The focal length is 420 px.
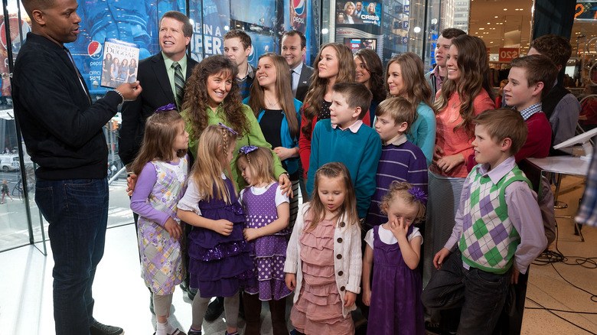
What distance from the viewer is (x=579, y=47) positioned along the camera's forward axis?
217 inches

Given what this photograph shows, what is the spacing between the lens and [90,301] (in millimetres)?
2326

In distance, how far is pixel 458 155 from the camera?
2.40 metres

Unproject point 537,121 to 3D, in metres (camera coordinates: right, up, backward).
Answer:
(1.17, 0.23, -2.04)

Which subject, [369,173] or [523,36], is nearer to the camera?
[369,173]

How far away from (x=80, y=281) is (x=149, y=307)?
82 cm

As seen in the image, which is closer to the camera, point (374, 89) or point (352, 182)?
point (352, 182)

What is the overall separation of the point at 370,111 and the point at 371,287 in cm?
122

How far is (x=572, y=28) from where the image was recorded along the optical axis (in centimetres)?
541

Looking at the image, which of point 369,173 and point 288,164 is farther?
point 288,164

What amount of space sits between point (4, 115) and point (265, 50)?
3372 mm

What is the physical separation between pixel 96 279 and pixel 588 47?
630cm

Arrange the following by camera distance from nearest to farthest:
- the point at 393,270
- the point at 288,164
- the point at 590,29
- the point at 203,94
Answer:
the point at 393,270
the point at 203,94
the point at 288,164
the point at 590,29

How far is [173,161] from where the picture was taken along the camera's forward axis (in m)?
2.28

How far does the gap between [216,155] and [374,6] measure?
5.91 meters

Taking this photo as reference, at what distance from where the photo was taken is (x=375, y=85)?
3.10m

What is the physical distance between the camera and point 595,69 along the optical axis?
212 inches

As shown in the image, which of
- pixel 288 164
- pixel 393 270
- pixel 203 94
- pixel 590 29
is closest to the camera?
pixel 393 270

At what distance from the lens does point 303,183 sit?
3.16m

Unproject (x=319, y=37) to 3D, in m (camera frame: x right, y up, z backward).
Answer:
(0.34, 2.13, -6.80)

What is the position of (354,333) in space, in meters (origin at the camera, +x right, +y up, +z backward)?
(0.31, -0.91, -2.28)

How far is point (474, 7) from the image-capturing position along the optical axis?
6734 millimetres

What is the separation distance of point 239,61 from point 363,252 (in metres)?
1.89
